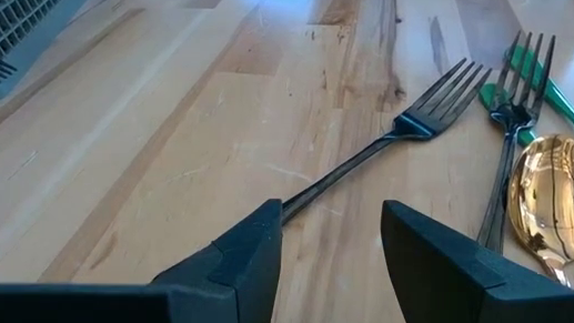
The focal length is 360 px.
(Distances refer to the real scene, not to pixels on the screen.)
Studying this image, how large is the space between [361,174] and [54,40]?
0.970ft

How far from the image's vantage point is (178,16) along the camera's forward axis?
333mm

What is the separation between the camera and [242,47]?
0.280 meters

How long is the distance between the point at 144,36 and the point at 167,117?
4.93 inches

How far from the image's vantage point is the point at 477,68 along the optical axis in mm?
236

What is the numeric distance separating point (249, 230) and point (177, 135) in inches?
5.55

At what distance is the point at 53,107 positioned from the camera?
238 mm

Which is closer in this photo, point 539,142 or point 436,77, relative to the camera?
point 539,142

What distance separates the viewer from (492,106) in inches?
8.00

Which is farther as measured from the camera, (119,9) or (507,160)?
(119,9)

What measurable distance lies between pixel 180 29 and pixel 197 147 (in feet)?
0.521

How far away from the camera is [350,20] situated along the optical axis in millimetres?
302

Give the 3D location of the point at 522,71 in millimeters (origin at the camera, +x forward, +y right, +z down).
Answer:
(226, 151, -58)

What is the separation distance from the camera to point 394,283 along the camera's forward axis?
0.087 meters

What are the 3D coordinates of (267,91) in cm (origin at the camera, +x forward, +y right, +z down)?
(23.5, -1.3, -4.6)

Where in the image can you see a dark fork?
(421, 110)

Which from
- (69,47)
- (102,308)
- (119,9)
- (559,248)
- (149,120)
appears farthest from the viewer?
(119,9)

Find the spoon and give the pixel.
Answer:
(555, 194)

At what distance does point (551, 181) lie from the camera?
13.7cm
